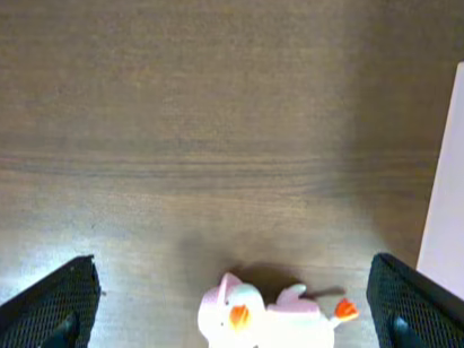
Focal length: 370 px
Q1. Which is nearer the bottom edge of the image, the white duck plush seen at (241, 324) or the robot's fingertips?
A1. The white duck plush seen at (241, 324)

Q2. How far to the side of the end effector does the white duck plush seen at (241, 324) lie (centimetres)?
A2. 0.4 centimeters to the right

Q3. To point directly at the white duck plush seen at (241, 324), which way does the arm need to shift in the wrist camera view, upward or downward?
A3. Down

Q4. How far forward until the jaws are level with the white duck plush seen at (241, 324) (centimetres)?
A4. 11.7 centimeters

